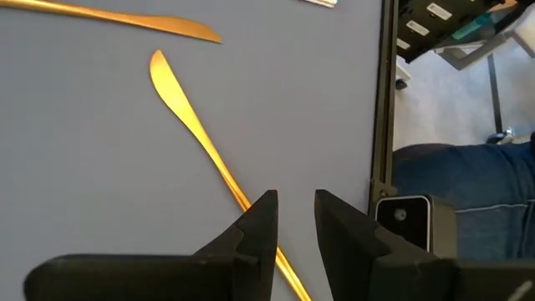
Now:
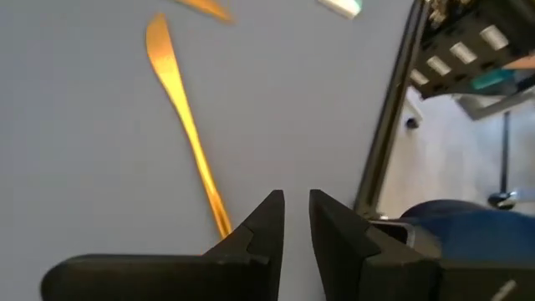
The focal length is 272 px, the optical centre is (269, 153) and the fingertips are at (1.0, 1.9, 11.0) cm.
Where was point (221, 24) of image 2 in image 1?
[214, 46]
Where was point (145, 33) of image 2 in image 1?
[149, 72]
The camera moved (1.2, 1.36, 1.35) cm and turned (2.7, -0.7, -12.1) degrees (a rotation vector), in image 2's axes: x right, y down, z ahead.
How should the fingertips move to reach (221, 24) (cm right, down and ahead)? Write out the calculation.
In image 1: (214, 46)
Lens distortion: small
Without the rotation = (214, 46) rotated by (-2.7, 0.7, 12.1) degrees = (240, 52)
Shift in y = 52 - 24 = 28 px
Pixels from centre = 52 - 153 = -101 px
Depth = (focal length × move down - pixels from centre × move ahead) / shift = (272 × 1.36 - (-101) × 1.35) / 28 = (369.92 - (-136.35)) / 28 = 506.27 / 28 = 18.1 cm
Right of the camera ≈ -3.3 cm
Down from the camera ≈ -8.7 cm
Offset = (right, down, depth) - fingertips = (-3.3, -8.7, 18.1) - (1.0, 1.9, 11.0) = (-4.3, -10.6, 7.1) cm
If I closed now, would that point be between the fingertips? no
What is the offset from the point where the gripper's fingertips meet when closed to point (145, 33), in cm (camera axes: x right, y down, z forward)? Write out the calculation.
In image 1: (149, 72)
Lens distortion: small
Without the rotation = (149, 72) rotated by (-2.7, 0.7, 12.1) degrees = (173, 64)
Shift in y = 64 - 33 = 31 px
Pixels from centre = 64 - 153 = -89 px
Depth = (focal length × move down - pixels from centre × move ahead) / shift = (272 × 1.36 - (-89) × 1.35) / 31 = (369.92 - (-120.15)) / 31 = 490.07 / 31 = 15.8 cm
Right of the camera ≈ -7.3 cm
Down from the camera ≈ -7.1 cm
Offset = (right, down, depth) - fingertips = (-7.3, -7.1, 15.8) - (1.0, 1.9, 11.0) = (-8.3, -9.0, 4.8) cm
If I closed now, would that point be between the fingertips? no
